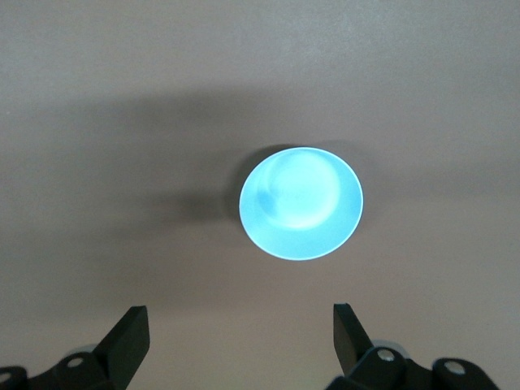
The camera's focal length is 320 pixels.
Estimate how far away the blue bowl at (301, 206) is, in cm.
33.3
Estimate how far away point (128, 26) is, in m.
0.29
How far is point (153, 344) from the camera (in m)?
0.44
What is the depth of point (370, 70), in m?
0.30
